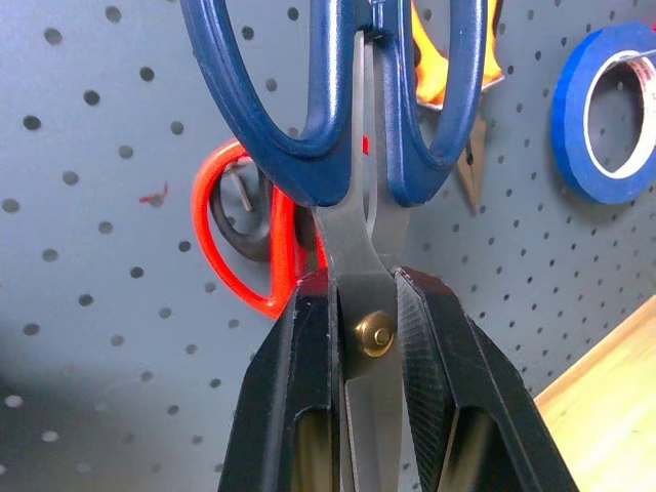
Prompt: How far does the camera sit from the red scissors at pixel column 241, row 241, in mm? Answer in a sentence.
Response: Along the camera's viewing axis, the red scissors at pixel column 241, row 241 is 188 millimeters out.

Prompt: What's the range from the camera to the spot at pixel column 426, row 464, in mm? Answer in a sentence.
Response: In this image, the depth of the spot at pixel column 426, row 464 is roughly 71 millimeters.

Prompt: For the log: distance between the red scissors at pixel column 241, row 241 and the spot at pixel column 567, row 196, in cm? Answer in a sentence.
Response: From the red scissors at pixel column 241, row 241 to the spot at pixel column 567, row 196 it is 23.9 centimeters.

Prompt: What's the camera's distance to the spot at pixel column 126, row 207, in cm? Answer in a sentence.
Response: Along the camera's viewing axis, the spot at pixel column 126, row 207 is 17.8 centimeters out.

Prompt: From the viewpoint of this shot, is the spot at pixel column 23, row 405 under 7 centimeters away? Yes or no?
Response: No

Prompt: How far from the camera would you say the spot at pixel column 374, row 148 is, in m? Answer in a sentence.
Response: The camera is separated from the spot at pixel column 374, row 148 by 0.094 meters.

